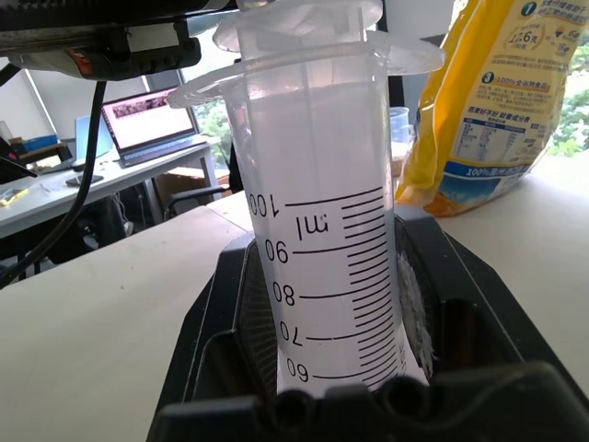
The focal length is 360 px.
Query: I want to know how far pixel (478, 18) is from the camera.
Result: around 11.3 inches
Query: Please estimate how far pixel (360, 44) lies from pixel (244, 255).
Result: around 1.9 inches
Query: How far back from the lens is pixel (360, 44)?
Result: around 2.7 inches
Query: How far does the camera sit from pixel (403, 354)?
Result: around 3.6 inches
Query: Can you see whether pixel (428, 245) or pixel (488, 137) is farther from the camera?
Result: pixel (488, 137)
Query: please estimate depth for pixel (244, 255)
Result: around 3.2 inches
